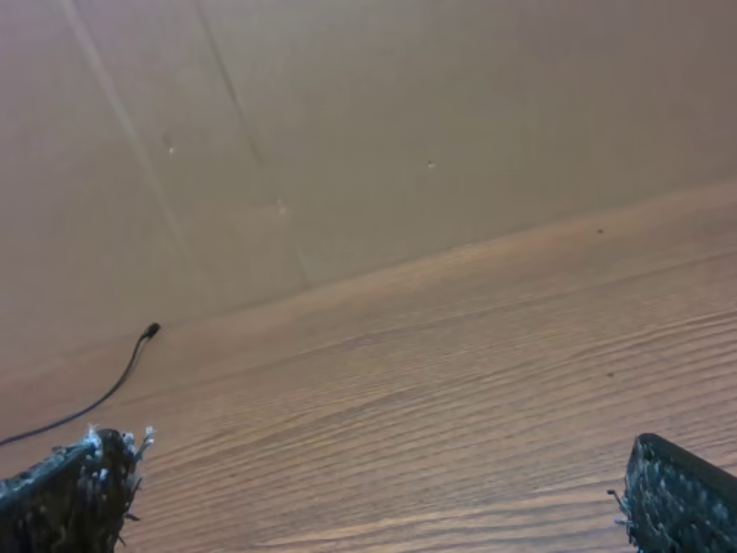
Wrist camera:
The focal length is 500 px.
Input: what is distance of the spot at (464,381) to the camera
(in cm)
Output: 39.2 centimetres
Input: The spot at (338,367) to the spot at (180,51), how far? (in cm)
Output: 38.8 centimetres
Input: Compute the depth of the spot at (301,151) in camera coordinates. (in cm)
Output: 58.9 centimetres
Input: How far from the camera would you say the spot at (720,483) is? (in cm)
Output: 7.1 centimetres
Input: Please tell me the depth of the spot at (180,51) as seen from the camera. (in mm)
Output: 553 millimetres
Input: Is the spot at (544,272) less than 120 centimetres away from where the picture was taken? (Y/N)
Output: Y
